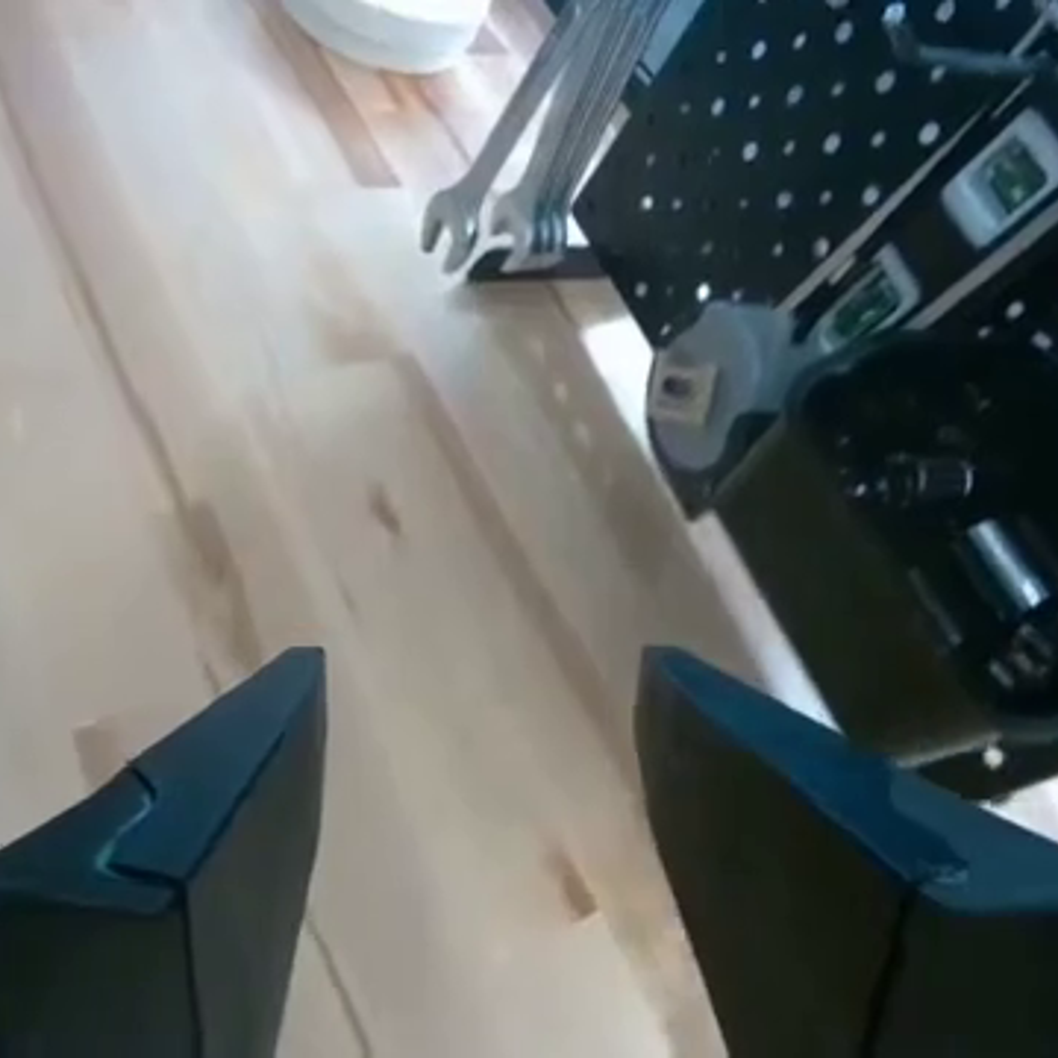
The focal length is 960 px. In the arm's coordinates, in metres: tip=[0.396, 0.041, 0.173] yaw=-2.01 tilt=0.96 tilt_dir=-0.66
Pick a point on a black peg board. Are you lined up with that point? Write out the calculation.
Black peg board: at (783, 127)
Going straight down, the gripper lands at: (249, 940)
Gap right in the image ~ 0.150 m
Gap up in the image ~ 0.265 m
Image right, in the arm's axes = (cos(yaw), sin(yaw)) = (cos(-2.01), sin(-2.01)) = (-0.425, -0.905)
Image up, in the arm's axes = (-sin(yaw), cos(yaw)) = (0.905, -0.425)
Move = gap right * image right + gap up * image up = 0.150 * (-0.425, -0.905) + 0.265 * (0.905, -0.425) = (0.176, -0.248) m
Target = tip + move = (0.396, 0.041) + (0.176, -0.248) = (0.572, -0.207) m
Distance to move = sqrt(0.176**2 + (-0.248)**2) = 0.304 m
Lined up (within 0.02 m)? 0.304 >= 0.02, so no
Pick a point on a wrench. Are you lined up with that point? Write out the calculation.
Wrench: at (456, 204)
Going straight down, the gripper lands at: (249, 940)
Gap right in the image ~ 0.040 m
Gap up in the image ~ 0.239 m
Image right, in the arm's axes = (cos(yaw), sin(yaw)) = (cos(-2.01), sin(-2.01)) = (-0.425, -0.905)
Image up, in the arm's axes = (-sin(yaw), cos(yaw)) = (0.905, -0.425)
Move = gap right * image right + gap up * image up = 0.040 * (-0.425, -0.905) + 0.239 * (0.905, -0.425) = (0.199, -0.138) m
Target = tip + move = (0.396, 0.041) + (0.199, -0.138) = (0.595, -0.097) m
Distance to move = sqrt(0.199**2 + (-0.138)**2) = 0.242 m
Lined up (within 0.02 m)? 0.242 >= 0.02, so no
